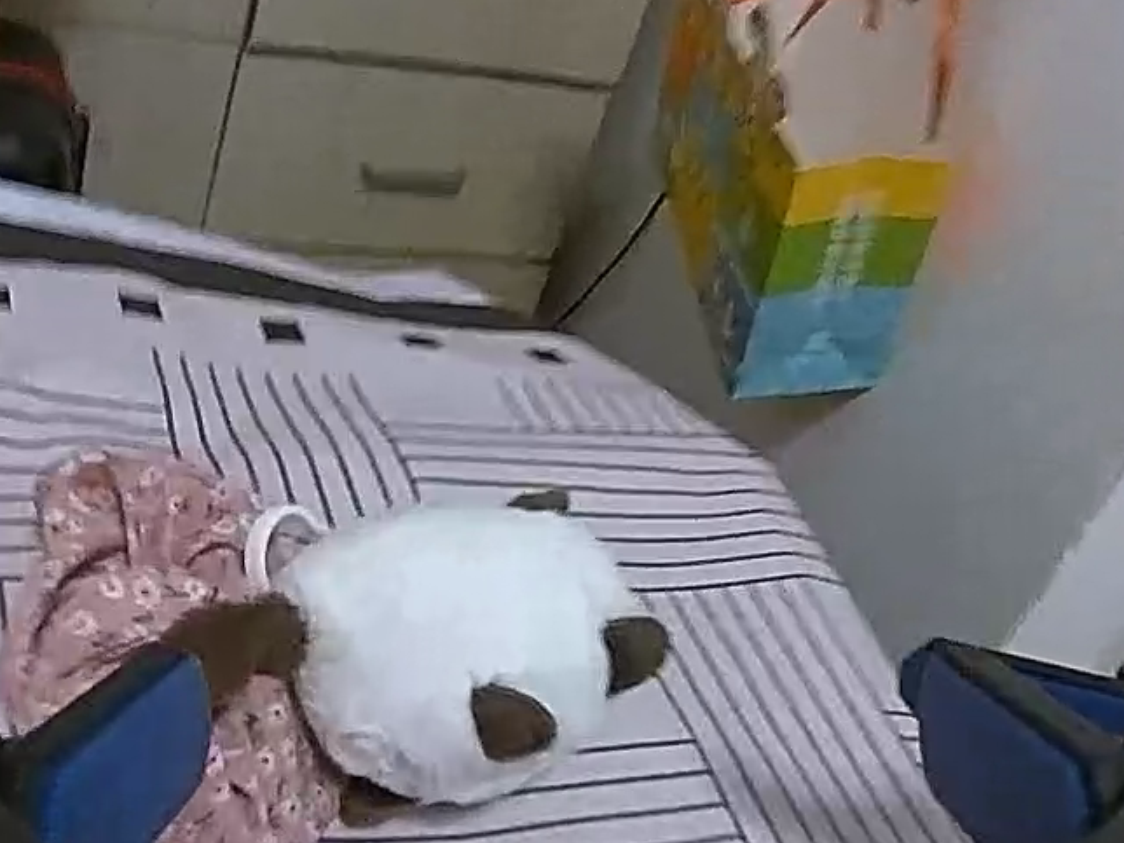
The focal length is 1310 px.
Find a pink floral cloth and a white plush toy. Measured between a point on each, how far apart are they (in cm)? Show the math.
Pink floral cloth: pixel (147, 538), depth ≈ 28.2 cm
White plush toy: pixel (456, 650), depth ≈ 26.4 cm
Offset in the image plane ≈ 7.4 cm
Depth offset = 28.2 - 26.4 = 1.8 cm
Distance = √(offset in the image plane² + depth offset²) = √(7.4² + 1.8²) = 7.6 cm
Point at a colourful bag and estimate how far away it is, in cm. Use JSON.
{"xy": [805, 82], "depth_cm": 71.1}
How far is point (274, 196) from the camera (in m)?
1.10
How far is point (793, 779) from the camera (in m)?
0.35
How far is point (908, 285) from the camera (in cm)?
77.5
